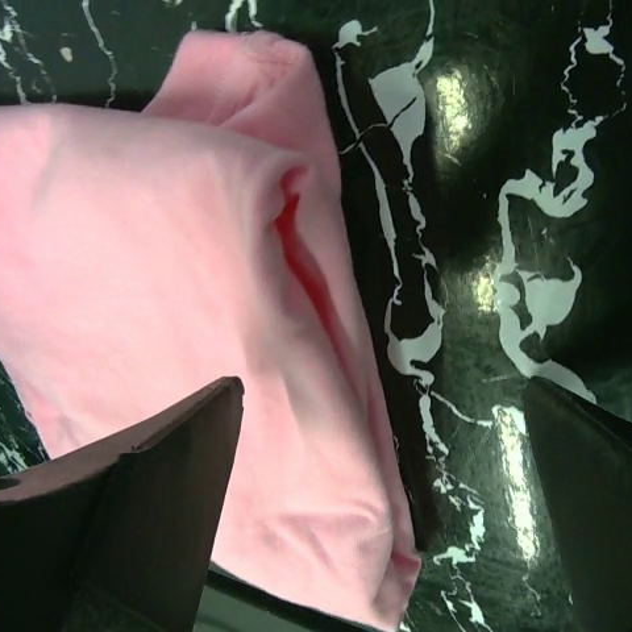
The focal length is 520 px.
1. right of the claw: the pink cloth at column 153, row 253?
nope
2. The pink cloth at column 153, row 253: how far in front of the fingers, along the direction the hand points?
roughly 33 millimeters
